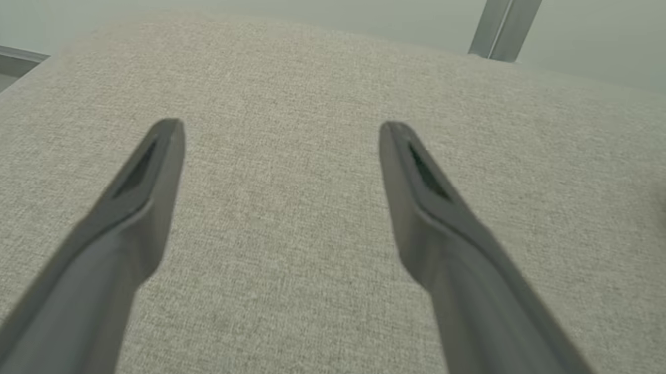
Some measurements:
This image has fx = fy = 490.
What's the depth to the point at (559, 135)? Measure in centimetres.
36.7 centimetres
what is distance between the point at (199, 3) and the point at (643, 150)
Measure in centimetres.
65.5 centimetres
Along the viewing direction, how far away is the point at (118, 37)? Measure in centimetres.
40.3 centimetres
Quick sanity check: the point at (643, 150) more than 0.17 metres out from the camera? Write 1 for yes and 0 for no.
1
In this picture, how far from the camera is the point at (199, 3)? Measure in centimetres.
76.6 centimetres
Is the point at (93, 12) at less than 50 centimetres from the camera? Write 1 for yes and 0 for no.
0
